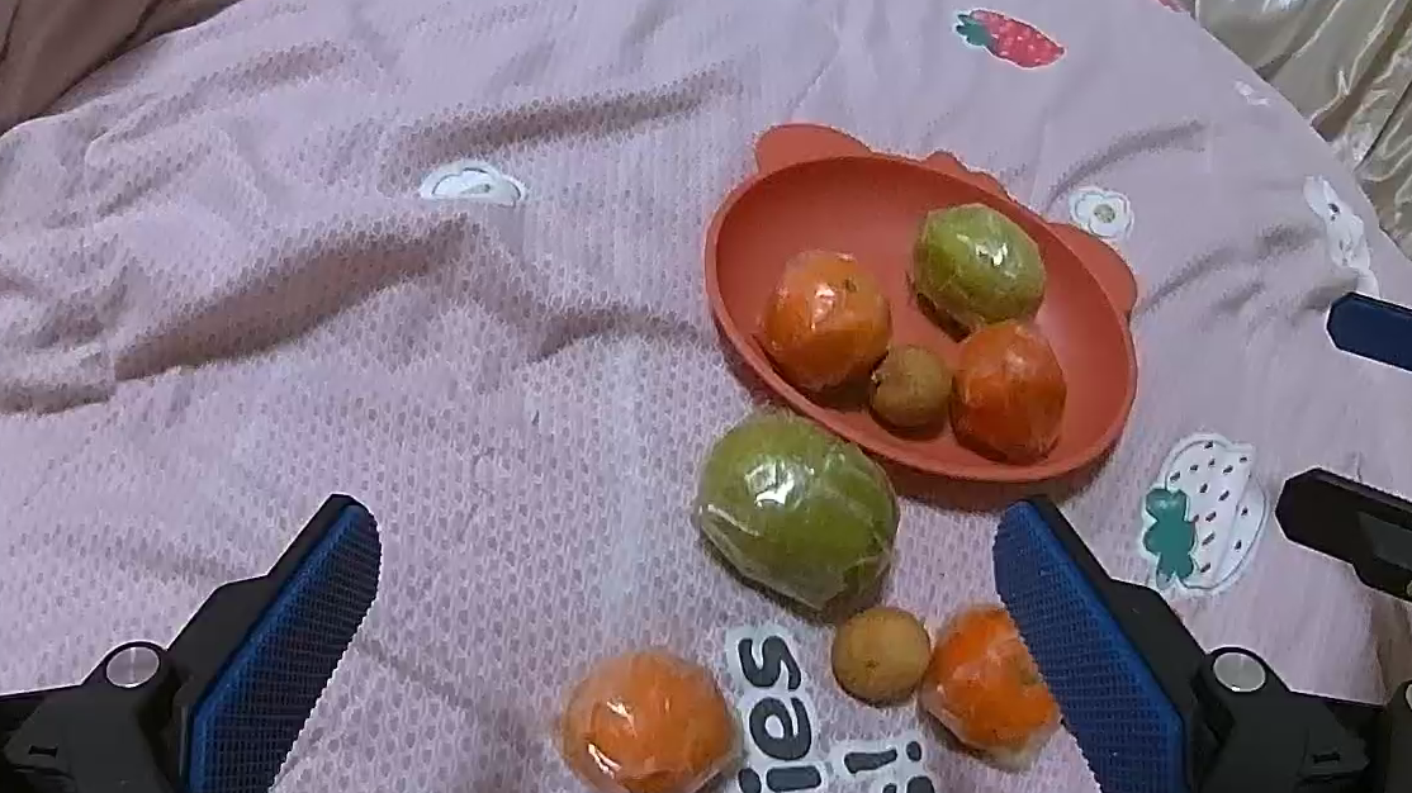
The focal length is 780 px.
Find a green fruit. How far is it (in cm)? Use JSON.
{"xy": [792, 502], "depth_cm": 18.4}
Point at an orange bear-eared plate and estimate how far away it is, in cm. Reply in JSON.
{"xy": [820, 186], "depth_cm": 28.9}
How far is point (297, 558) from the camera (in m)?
0.090
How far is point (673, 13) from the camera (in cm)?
35.2
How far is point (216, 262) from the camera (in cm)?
20.8
